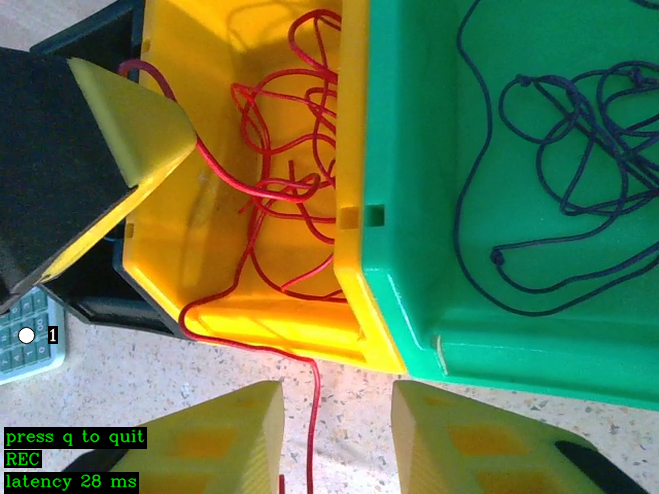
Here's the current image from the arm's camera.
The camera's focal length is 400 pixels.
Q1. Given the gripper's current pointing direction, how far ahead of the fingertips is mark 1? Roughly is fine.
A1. 0.21 m

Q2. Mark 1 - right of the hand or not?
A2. no

